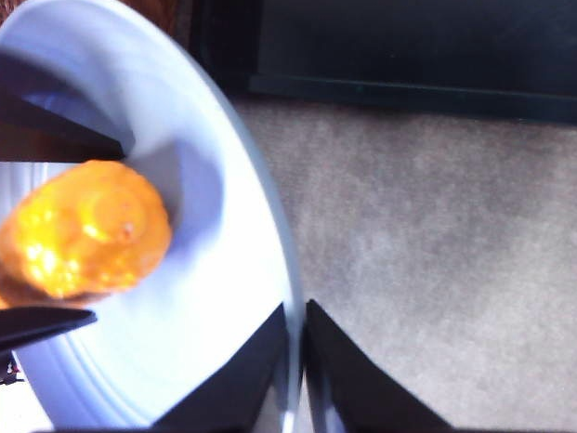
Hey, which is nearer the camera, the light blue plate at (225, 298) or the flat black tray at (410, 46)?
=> the light blue plate
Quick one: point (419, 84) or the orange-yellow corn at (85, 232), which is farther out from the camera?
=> point (419, 84)
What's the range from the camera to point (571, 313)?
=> about 158 millimetres
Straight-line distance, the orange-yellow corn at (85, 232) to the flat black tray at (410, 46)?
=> about 151 millimetres
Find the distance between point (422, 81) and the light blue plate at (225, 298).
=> about 125 millimetres
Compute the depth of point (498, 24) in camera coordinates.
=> about 163 millimetres
